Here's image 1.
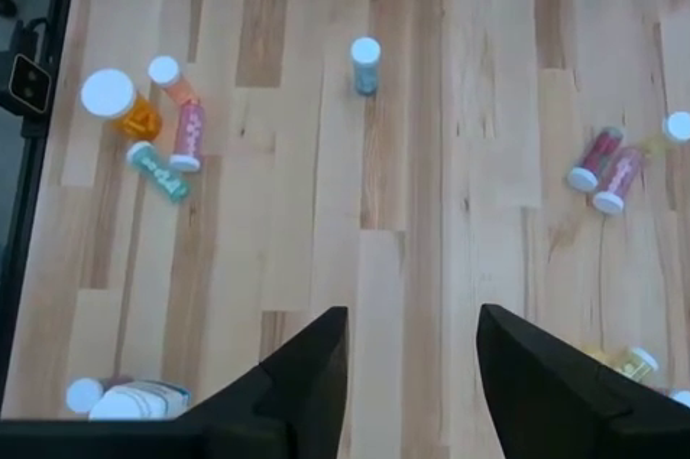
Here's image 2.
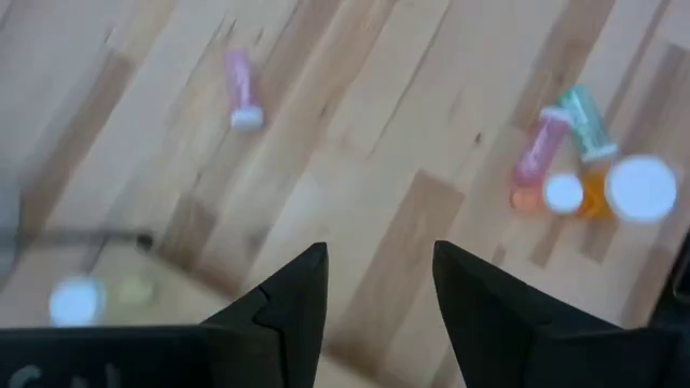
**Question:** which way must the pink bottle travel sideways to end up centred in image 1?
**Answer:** left

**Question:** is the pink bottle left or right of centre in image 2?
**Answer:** right

